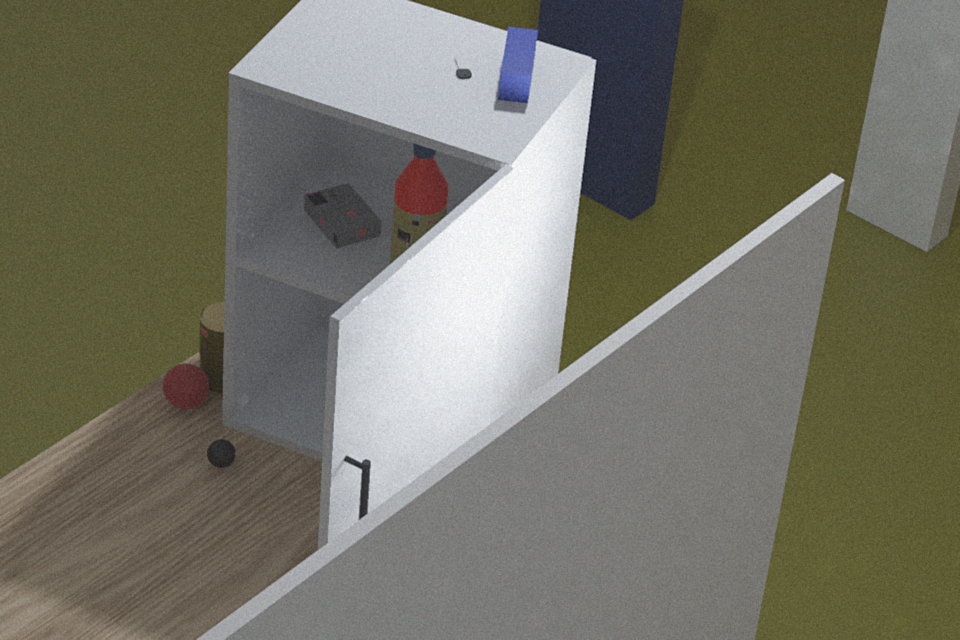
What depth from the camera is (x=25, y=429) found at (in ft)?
16.62

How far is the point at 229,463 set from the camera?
374.0cm

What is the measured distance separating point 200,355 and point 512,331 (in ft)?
1.71

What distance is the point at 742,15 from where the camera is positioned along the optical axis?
6387mm

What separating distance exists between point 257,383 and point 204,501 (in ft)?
0.76

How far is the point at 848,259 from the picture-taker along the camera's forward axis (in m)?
5.67

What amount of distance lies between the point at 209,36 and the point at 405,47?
268.6 centimetres

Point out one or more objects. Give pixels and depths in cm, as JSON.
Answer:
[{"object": "block", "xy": [517, 65], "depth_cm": 343.8}]

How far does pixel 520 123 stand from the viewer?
11.194 ft

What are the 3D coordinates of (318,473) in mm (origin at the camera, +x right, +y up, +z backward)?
(-225, -213, -3761)

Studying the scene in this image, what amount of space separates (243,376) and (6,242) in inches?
72.16

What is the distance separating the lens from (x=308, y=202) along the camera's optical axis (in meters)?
3.70

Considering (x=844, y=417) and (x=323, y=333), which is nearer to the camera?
(x=323, y=333)

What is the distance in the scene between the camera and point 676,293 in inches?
127.25

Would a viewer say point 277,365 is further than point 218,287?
No

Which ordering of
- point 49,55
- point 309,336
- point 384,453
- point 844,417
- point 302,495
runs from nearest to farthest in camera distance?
point 384,453 → point 302,495 → point 309,336 → point 844,417 → point 49,55

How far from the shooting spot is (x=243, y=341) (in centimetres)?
375.5

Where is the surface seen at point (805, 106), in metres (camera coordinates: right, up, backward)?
(0.735, 0.482, -6.106)
